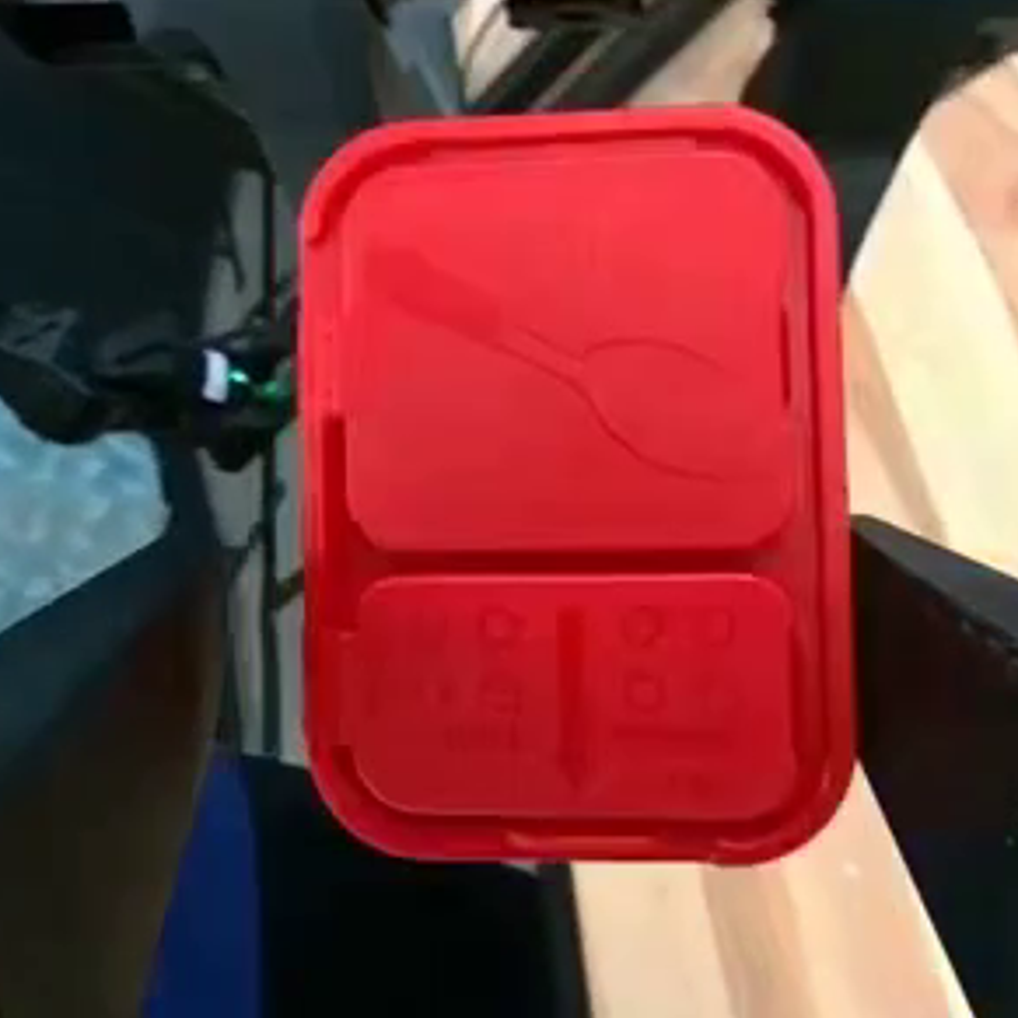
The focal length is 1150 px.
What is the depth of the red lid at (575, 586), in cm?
9.7
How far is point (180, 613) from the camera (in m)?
0.090
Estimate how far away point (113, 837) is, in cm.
7.8
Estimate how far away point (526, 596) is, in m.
0.095
